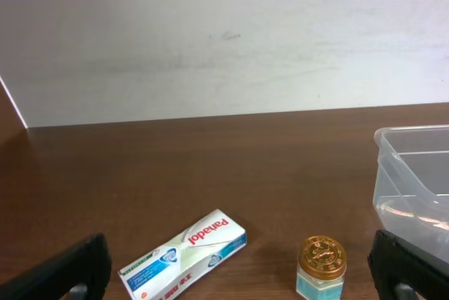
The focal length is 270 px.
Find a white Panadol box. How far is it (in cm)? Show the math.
Position in the image: (167, 270)
Edge pixels: (172, 238), (197, 278)
Size in the image = √((197 - 172)² + (278 - 238)²) = 47 px
Actual size ≈ 4.7 cm
Distance = focal length × actual size / size in the image = 270 × 4.7 / 47 = 27.0 cm
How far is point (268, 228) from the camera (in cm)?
32.6
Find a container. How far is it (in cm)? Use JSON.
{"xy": [431, 157], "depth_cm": 32.1}
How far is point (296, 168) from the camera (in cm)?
42.9
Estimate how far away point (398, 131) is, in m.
0.305
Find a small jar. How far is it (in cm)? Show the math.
Position in the image: (322, 259)
Edge pixels: (298, 266), (345, 269)
Size in the image = √((345 - 298)² + (269 - 266)²) = 47 px
Actual size ≈ 3.8 cm
Distance = focal length × actual size / size in the image = 270 × 3.8 / 47 = 21.8 cm
